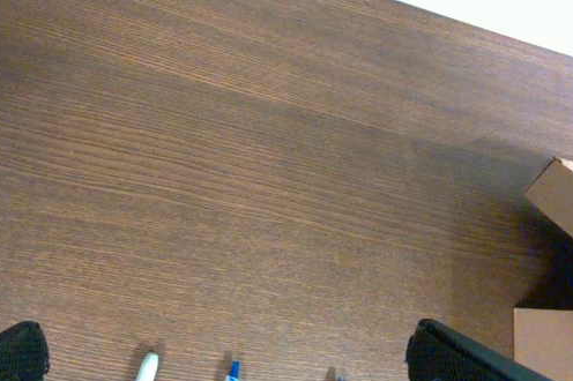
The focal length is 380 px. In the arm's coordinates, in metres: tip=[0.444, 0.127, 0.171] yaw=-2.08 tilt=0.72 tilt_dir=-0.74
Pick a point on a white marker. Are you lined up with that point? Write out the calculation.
White marker: at (148, 368)
Going straight down, the gripper lands at: (181, 315)
Error right in the picture ≈ -0.021 m
Error up in the picture ≈ -0.035 m
Picture right, in the arm's axes = (cos(yaw), sin(yaw)) = (cos(-2.08), sin(-2.08)) = (-0.487, -0.873)
Picture up, in the arm's axes = (-sin(yaw), cos(yaw)) = (0.873, -0.487)
Move = error right × picture right + error up × picture up = -0.021 × (-0.487, -0.873) + (-0.035) × (0.873, -0.487) = (-0.020, 0.035) m
Goal = tip + move = (0.444, 0.127) + (-0.020, 0.035) = (0.424, 0.162) m
Length of the move = √((-0.020)² + 0.035²) = 0.040 m
Lined up (within 0.02 m)? 0.040 ≥ 0.02, so no
